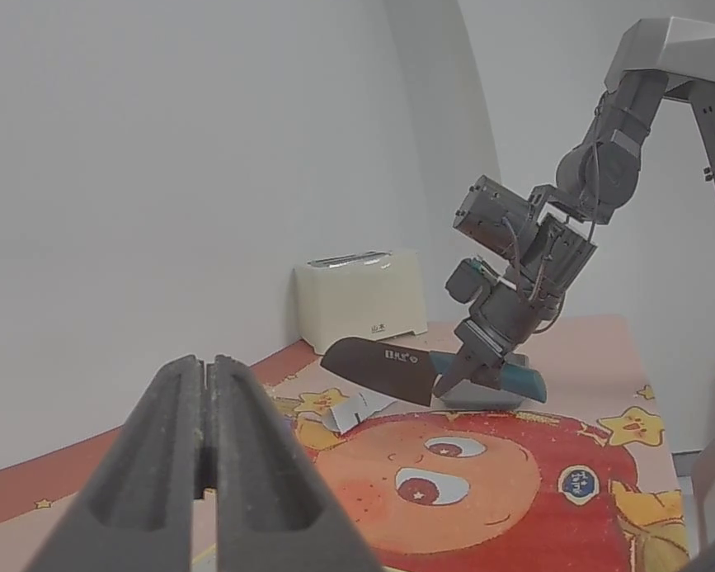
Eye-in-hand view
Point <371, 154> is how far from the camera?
Approx. 127.0cm
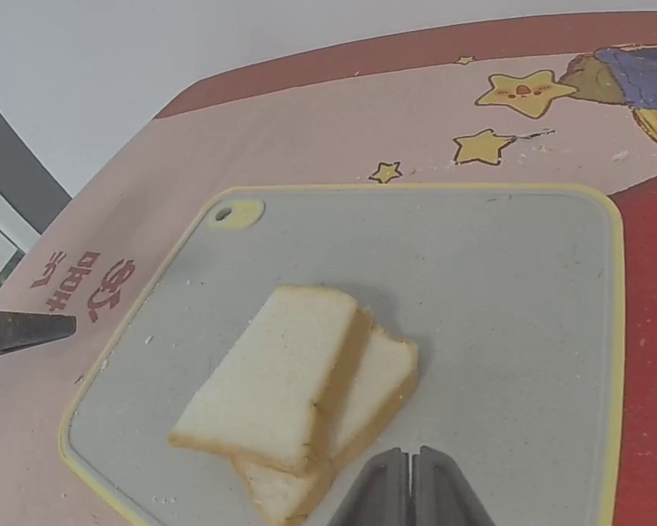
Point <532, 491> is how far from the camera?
Approx. 10.1cm
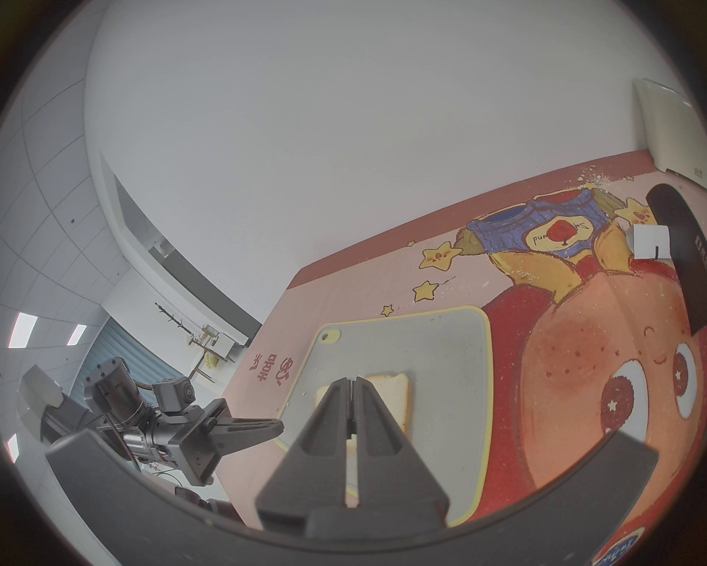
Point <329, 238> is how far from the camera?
Approx. 53.0cm
